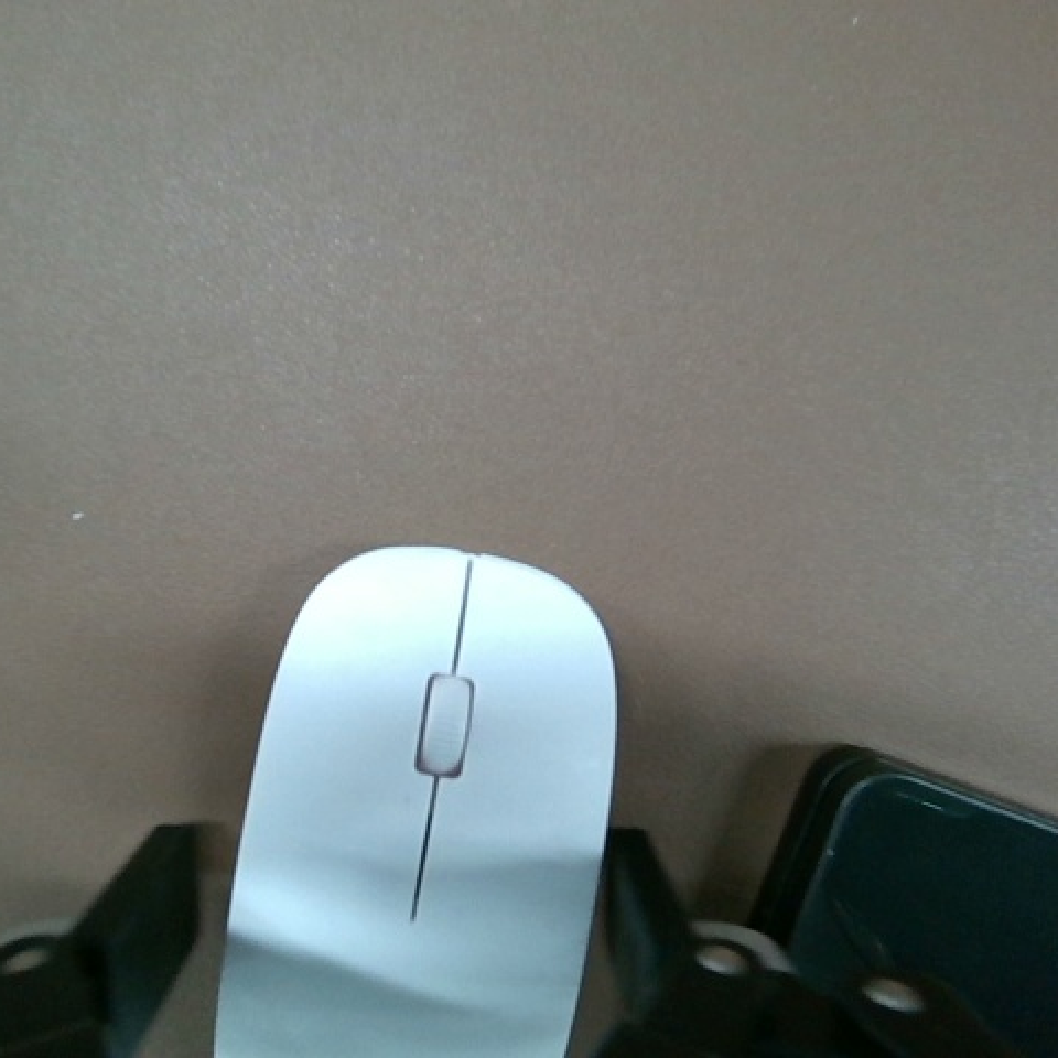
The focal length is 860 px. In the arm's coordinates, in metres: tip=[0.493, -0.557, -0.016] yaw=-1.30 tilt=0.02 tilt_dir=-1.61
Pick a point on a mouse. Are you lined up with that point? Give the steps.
Mouse: at (433, 816)
Spot straight below the gripper: (400, 861)
Offset right in the image ≈ 0.007 m
Offset up in the image ≈ 0.020 m
Image right, in the arm's axes = (cos(yaw), sin(yaw)) = (cos(-1.30), sin(-1.30)) = (0.267, -0.964)
Image up, in the arm's axes = (-sin(yaw), cos(yaw)) = (0.964, 0.267)
Move = offset right · image right + offset up · image up = 0.007 · (0.267, -0.964) + 0.020 · (0.964, 0.267) = (0.021, -0.001) m
Goal = tip + move = (0.493, -0.557) + (0.021, -0.001) = (0.514, -0.558) m
Length of the move = √(0.021² + (-0.001)²) = 0.021 m
Lined up (within 0.02 m)? 0.021 ≥ 0.02, so no
